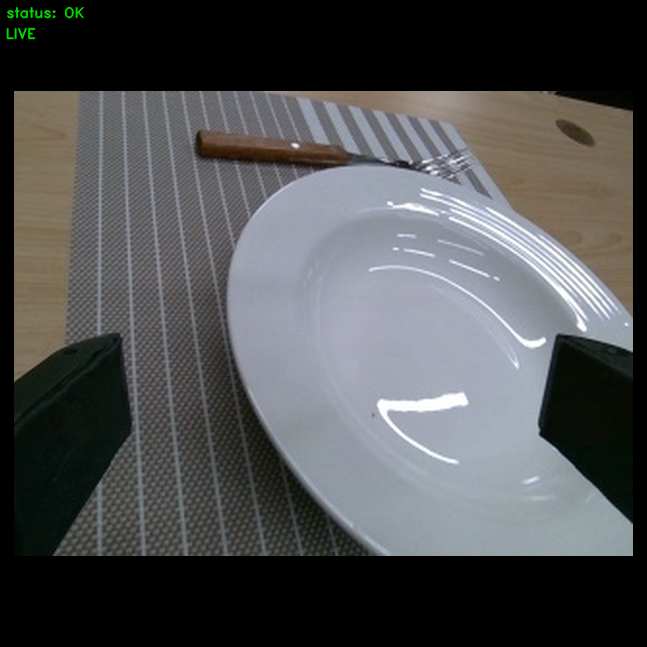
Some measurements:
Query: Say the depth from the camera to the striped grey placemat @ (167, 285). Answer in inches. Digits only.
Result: 7.4
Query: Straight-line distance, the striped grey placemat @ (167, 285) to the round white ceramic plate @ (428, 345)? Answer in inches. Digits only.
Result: 5.0
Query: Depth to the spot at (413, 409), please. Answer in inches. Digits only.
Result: 7.3
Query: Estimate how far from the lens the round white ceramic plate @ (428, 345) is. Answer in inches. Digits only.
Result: 8.3
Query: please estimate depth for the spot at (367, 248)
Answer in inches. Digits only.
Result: 8.7
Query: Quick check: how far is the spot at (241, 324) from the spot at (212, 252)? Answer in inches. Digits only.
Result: 2.9
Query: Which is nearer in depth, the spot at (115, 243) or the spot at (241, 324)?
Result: spot at (241, 324)
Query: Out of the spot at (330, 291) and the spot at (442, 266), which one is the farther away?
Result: spot at (442, 266)
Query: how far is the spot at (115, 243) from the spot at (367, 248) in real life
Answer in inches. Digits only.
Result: 4.9
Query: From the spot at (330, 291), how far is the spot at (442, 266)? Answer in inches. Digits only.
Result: 2.9
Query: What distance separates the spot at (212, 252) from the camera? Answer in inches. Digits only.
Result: 8.2
